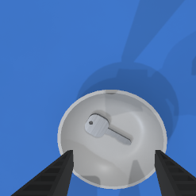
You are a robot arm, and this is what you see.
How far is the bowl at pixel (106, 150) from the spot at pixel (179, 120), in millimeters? 79mm
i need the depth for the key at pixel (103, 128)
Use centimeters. 21.8cm
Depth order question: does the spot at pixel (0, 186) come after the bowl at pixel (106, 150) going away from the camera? yep
